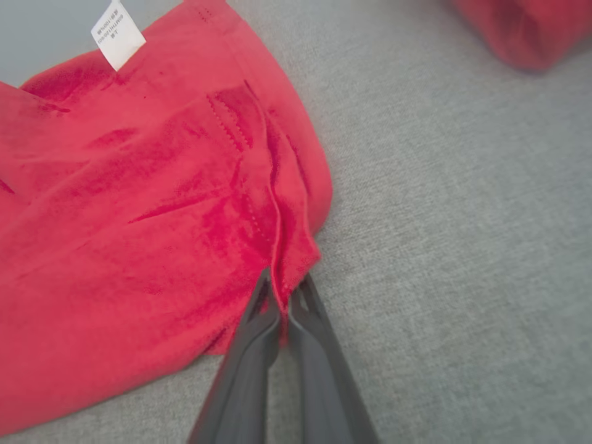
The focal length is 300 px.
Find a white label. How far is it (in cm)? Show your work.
Position in the image: (118, 33)
Endpoints: (98, 46), (134, 22)
Size in the image = sqrt((134 - 98)^2 + (46 - 22)^2) = 43 px
True size ≈ 2.5 cm
Depth = focal length * true size / size in the image = 300 * 2.5 / 43 = 17.4 cm
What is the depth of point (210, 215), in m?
0.12
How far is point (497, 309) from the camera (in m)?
0.08
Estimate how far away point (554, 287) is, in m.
0.08
